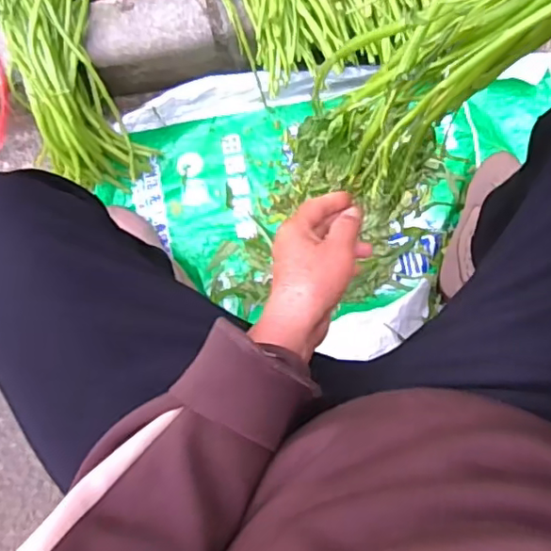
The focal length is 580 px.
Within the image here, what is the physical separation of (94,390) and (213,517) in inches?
5.92

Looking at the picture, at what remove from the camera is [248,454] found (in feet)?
1.182

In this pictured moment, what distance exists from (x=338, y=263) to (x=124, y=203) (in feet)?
1.889

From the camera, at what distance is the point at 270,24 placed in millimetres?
743

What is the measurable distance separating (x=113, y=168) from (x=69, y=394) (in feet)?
1.596

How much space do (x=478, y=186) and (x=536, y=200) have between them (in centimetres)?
40.2

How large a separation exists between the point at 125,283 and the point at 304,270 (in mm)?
139

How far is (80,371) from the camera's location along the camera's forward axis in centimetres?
44.3

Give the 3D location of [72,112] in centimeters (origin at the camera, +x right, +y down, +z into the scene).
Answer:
(-26.2, -22.1, 77.0)

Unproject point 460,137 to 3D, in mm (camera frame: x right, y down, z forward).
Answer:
(290, -219, 858)

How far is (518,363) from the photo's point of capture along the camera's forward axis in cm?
41.1

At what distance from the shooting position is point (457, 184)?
2.750ft

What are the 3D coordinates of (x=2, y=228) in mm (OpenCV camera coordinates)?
(-197, -40, 447)

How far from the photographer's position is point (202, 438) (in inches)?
13.80

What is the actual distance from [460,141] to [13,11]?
0.647m

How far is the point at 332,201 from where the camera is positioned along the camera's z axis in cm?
47.2

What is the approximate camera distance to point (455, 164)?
2.747 feet

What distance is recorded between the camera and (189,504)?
1.086ft
